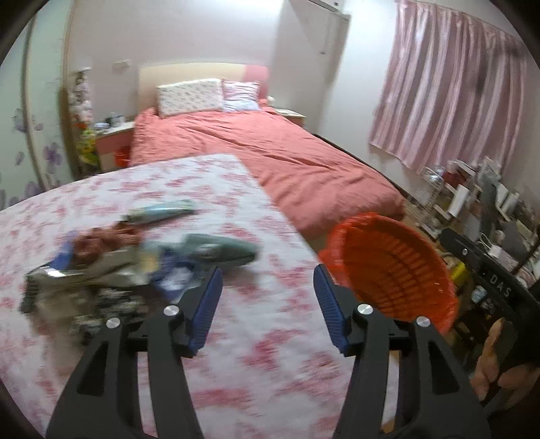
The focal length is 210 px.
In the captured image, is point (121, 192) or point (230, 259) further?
point (121, 192)

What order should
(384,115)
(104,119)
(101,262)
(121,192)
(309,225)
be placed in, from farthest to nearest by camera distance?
(384,115) > (104,119) > (309,225) > (121,192) > (101,262)

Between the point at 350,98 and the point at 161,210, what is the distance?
2986 mm

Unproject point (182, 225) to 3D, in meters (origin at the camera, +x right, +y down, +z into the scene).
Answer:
(-0.123, 0.007, 0.278)

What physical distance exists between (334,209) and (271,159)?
1.606 feet

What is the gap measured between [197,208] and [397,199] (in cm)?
116.9

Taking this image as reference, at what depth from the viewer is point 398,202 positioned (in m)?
1.080

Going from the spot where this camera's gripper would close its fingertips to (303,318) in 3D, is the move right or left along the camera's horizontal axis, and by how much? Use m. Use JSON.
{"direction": "right", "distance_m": 0.037}

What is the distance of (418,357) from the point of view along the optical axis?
4.5 centimetres

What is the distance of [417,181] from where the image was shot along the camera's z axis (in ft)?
6.324

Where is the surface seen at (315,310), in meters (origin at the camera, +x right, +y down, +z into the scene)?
(0.051, 0.098, 0.210)

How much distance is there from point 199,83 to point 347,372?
2259mm

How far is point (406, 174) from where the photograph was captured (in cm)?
203.9

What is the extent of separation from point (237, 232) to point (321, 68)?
3.118 m

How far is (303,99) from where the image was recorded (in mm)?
2573

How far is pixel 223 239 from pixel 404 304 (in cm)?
43.0

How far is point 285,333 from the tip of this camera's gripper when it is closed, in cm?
9.7

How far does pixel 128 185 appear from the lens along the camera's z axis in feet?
1.084

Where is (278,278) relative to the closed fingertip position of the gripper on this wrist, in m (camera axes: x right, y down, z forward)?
(0.012, 0.033, 0.106)

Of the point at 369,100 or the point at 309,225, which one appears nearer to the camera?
the point at 309,225

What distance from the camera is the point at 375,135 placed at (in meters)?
2.208

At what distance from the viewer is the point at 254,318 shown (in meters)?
0.195

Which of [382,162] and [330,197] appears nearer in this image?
[330,197]

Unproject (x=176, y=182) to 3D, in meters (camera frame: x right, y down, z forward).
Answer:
(-0.174, -0.072, 0.359)

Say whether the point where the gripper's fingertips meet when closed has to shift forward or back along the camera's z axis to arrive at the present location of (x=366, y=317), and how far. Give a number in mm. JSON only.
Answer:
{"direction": "back", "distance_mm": 63}

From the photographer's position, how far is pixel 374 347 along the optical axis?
53 millimetres

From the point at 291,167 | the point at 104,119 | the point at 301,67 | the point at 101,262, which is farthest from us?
the point at 301,67
